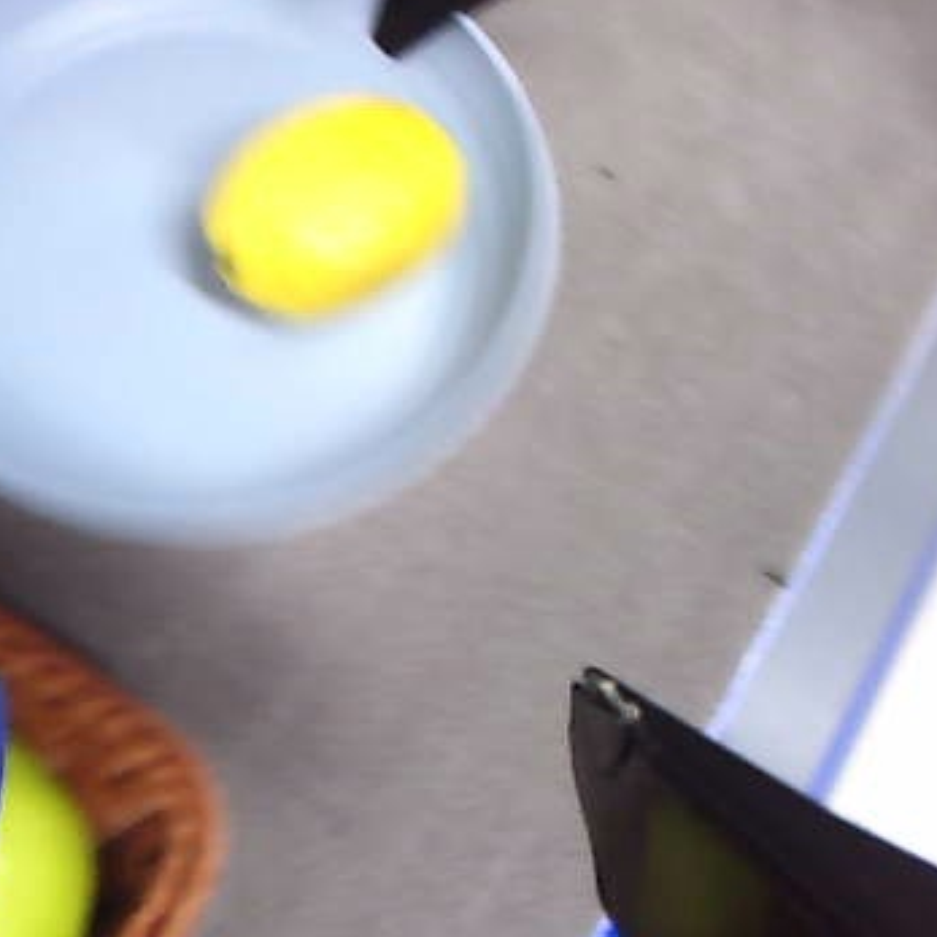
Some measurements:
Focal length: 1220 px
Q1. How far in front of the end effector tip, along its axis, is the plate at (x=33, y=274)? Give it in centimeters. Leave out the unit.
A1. 26

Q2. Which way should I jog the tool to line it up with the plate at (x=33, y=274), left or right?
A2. left

